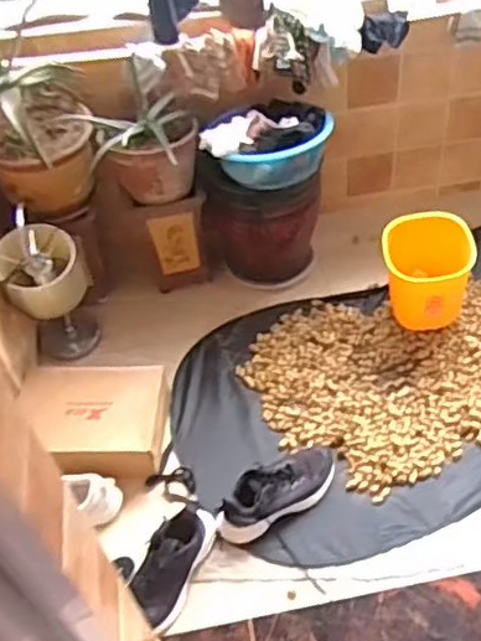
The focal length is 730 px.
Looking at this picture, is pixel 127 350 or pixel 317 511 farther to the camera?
pixel 127 350

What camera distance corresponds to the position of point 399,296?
172.9 centimetres

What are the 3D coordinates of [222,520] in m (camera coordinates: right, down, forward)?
(-0.032, 0.412, 1.485)

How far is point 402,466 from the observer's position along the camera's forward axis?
1.550 metres

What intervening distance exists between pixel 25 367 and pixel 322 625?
0.895 meters

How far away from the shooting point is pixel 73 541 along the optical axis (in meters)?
0.944

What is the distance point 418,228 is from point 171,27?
2.559ft

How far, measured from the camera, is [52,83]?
1657 millimetres

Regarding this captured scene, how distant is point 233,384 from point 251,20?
3.766 feet

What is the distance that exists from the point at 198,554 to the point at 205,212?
2.619 feet

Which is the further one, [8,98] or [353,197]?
[353,197]

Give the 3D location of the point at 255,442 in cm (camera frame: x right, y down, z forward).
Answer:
(4.0, 27.6, 163.0)

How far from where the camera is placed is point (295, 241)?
6.081 feet

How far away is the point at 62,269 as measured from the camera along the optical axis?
1672 mm

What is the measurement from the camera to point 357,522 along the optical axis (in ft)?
4.886

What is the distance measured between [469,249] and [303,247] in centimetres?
43.4

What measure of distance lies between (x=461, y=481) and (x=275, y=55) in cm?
100.7

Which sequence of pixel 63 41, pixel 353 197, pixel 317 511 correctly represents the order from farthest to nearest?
pixel 353 197, pixel 63 41, pixel 317 511

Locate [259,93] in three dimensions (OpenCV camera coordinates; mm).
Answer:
(52, -501, 1678)

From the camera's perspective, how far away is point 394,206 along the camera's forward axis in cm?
211.1

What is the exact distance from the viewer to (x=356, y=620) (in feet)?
4.431

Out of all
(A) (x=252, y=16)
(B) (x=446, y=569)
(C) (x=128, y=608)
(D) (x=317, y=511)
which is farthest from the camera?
(D) (x=317, y=511)

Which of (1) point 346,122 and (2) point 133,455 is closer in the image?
(2) point 133,455
